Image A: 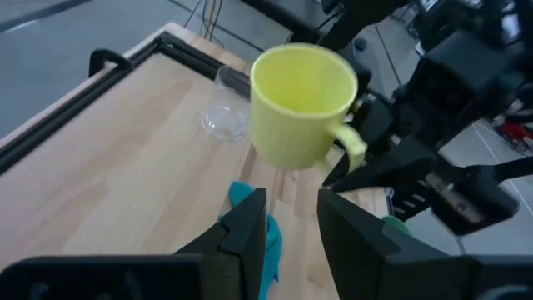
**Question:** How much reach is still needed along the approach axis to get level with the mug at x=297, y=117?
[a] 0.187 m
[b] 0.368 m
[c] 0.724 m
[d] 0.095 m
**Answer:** [d]

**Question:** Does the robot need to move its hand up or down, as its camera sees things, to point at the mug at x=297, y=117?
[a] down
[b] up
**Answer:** [b]

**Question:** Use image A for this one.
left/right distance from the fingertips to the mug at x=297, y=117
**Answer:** Right by 0.010 m.

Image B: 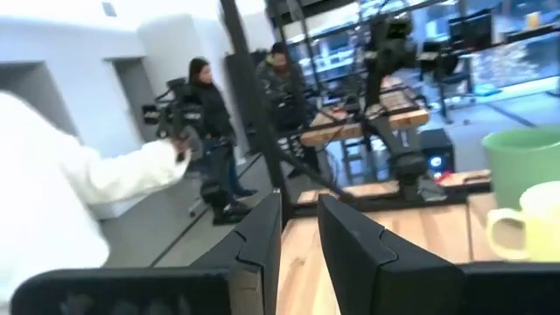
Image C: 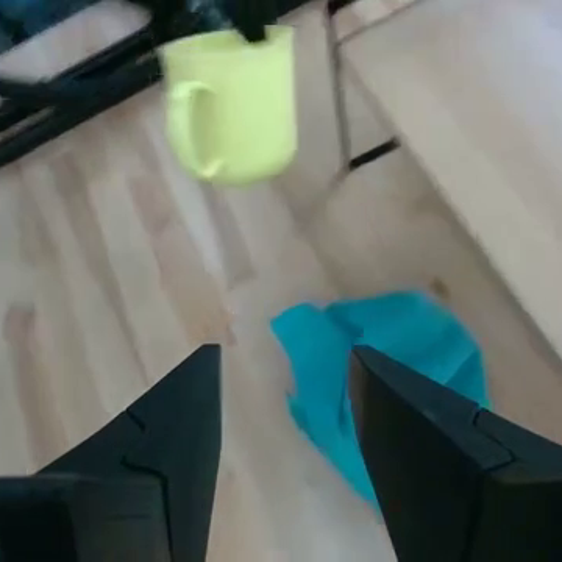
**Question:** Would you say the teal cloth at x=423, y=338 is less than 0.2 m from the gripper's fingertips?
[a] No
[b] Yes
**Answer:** [a]

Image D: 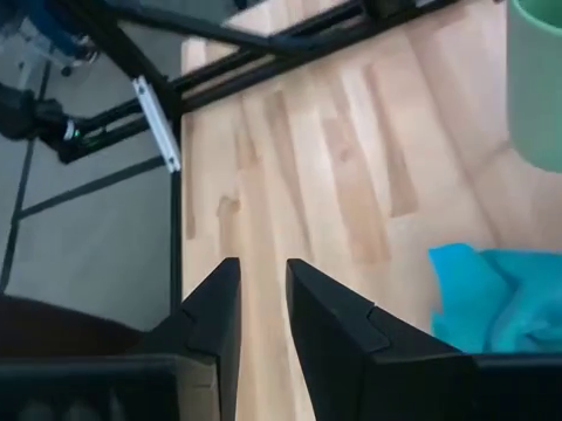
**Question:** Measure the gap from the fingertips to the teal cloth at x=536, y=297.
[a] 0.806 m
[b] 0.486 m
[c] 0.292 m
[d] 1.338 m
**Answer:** [c]

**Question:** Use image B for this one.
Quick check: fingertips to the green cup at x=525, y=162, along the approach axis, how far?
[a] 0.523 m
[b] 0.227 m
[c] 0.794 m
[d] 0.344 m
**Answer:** [b]

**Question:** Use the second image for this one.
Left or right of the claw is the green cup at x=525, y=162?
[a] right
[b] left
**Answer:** [a]

